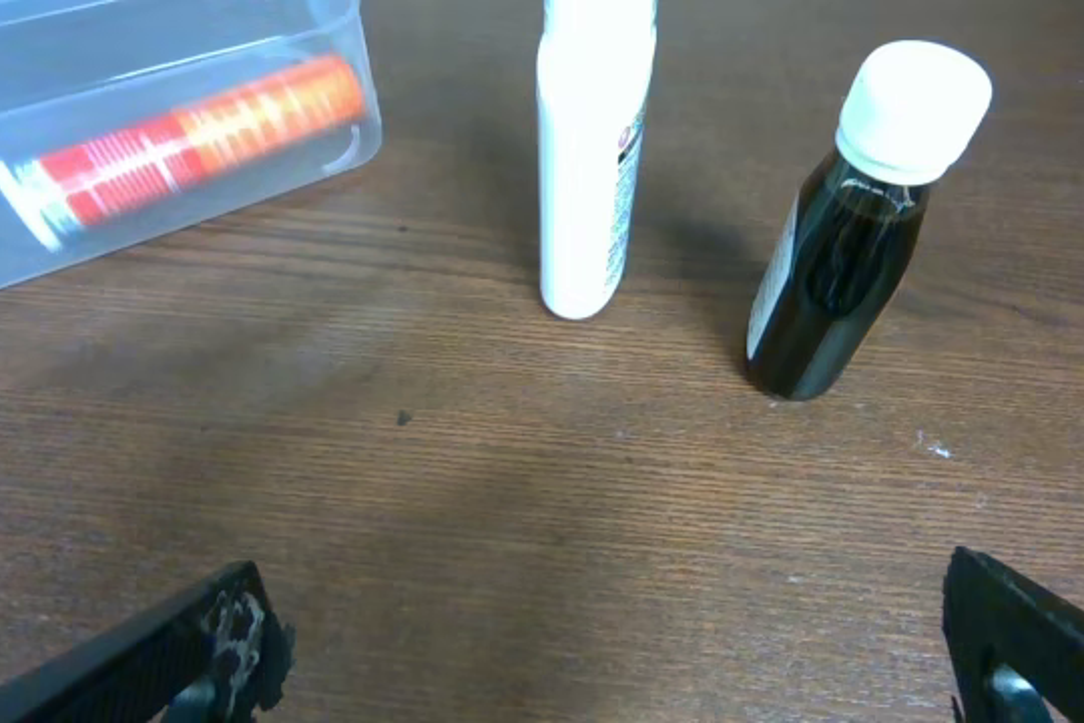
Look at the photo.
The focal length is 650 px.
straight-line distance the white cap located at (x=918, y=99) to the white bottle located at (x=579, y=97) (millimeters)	82
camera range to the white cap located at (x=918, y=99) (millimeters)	149
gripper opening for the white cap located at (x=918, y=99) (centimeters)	3.0
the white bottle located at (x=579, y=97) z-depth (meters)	0.172
